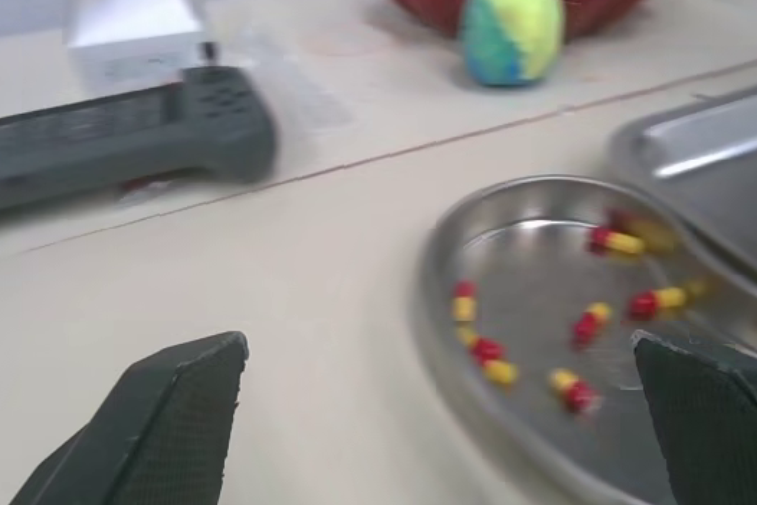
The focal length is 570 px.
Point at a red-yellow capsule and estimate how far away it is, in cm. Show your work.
Position in the image: (573, 392)
Endpoints: (552, 372), (590, 409)
Size in the image = sqrt((590 - 552)**2 + (409 - 372)**2) = 53 px
Physical size ~ 1.7 cm
Distance from the camera = focal length * physical size / size in the image = 570 * 1.7 / 53 = 18.3 cm
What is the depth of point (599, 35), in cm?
45.0
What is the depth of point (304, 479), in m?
0.172
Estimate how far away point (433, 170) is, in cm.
30.9
